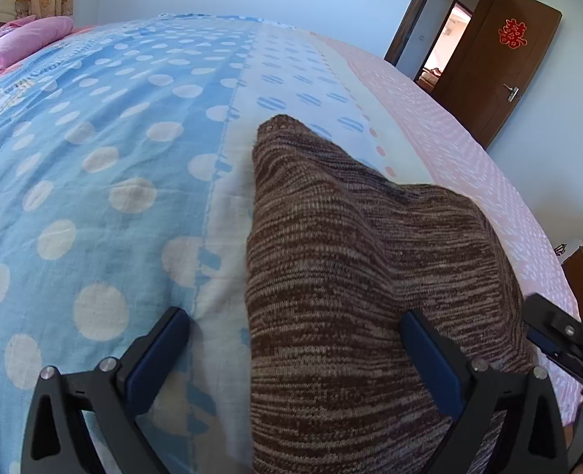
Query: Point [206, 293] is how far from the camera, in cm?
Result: 11.0 cm
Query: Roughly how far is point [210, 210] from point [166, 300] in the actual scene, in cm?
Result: 5.7 cm
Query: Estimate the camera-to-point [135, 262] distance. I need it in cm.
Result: 10.7 cm
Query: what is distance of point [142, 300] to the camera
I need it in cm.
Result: 9.7 cm
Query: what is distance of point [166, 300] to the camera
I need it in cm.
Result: 10.2 cm
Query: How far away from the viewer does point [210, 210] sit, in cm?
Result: 13.8 cm
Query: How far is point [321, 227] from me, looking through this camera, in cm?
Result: 10.1 cm
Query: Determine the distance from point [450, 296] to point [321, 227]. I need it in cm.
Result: 9.3 cm
